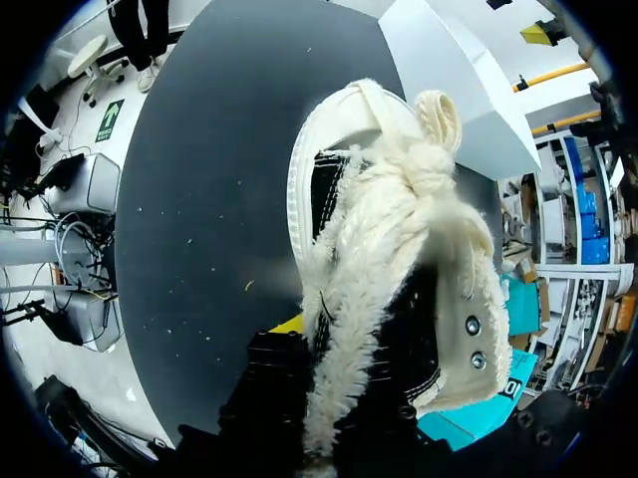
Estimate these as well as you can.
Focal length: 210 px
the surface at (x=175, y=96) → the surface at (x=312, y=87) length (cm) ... 16.8
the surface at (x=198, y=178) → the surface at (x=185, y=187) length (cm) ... 1.5
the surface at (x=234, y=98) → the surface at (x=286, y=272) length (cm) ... 19.8
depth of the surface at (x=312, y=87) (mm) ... 213
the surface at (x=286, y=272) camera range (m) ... 0.196
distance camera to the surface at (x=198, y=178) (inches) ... 6.7
